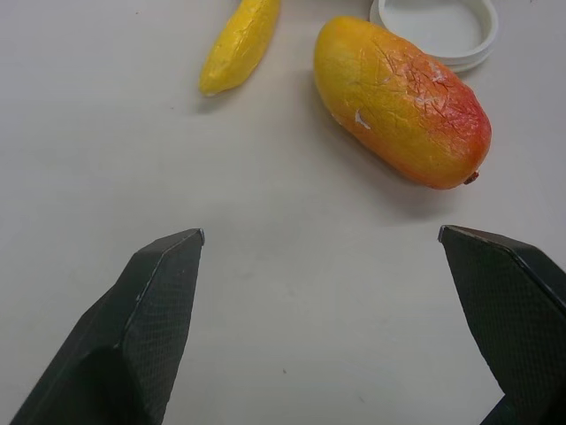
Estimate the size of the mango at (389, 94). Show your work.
True size: about 10.6 cm
Opposite edges: (317, 40), (481, 163)
Apparent size = sqrt((481 - 317)^2 + (163 - 40)^2) = 205 px
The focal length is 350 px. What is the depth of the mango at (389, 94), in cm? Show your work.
Depth = focal length * true size / apparent size = 350 * 10.6 / 205 = 18.1 cm
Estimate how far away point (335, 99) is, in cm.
18.3
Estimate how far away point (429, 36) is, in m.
0.237
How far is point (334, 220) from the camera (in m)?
0.184
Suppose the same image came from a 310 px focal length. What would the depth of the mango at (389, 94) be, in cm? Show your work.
Depth = focal length * true size / apparent size = 310 * 10.6 / 205 = 16.0 cm
